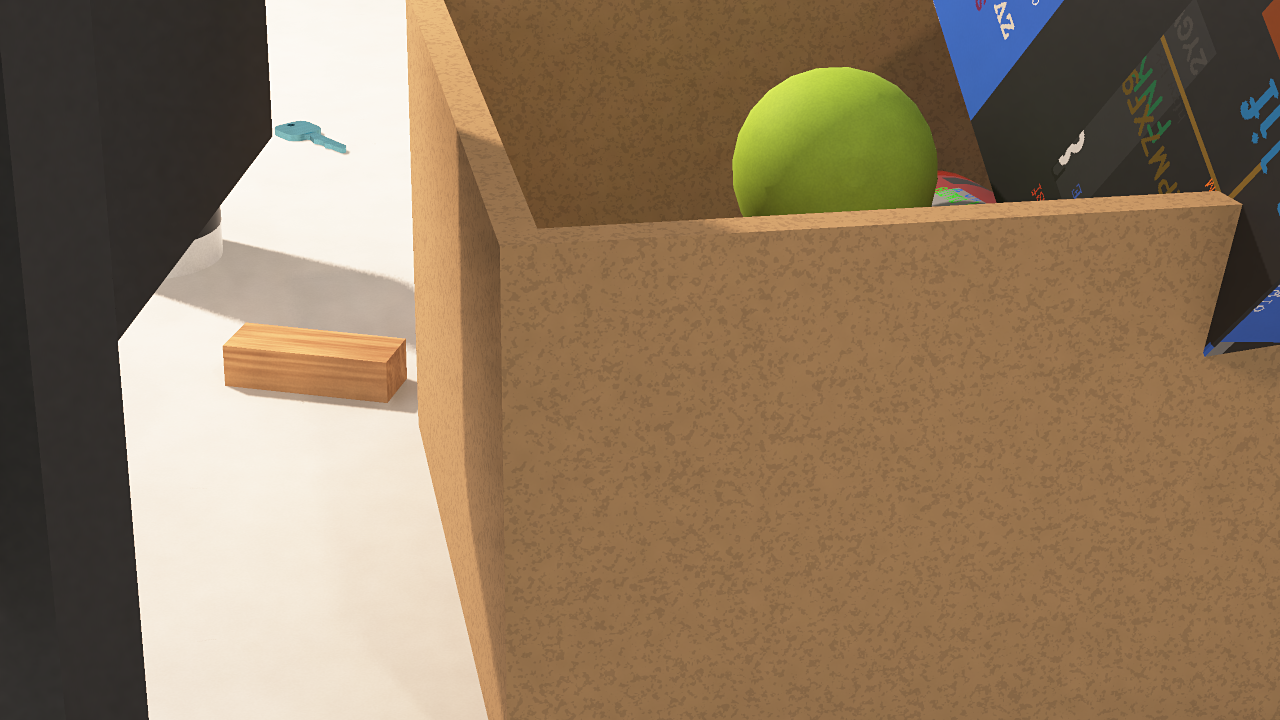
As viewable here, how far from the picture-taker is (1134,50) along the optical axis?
0.722 metres

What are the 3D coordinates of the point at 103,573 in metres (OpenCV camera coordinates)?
(-0.120, 0.048, 0.556)

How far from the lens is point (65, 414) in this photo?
0.524 metres

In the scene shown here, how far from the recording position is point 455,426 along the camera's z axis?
794mm

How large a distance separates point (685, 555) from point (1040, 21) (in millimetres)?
210

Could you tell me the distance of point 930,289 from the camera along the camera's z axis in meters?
0.668

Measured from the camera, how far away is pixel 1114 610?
720 mm

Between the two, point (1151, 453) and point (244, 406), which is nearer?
point (1151, 453)

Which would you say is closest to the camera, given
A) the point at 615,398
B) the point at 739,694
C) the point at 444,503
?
the point at 615,398

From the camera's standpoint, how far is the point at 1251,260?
67.1 centimetres

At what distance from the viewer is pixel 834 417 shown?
0.678 metres

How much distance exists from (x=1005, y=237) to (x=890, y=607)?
114mm

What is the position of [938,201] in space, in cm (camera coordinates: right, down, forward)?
(9.9, -5.3, 82.6)

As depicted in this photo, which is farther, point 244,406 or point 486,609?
point 244,406

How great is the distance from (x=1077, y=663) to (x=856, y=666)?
67 mm

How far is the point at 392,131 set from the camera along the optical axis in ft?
4.158

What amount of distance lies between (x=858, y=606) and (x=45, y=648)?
258 mm
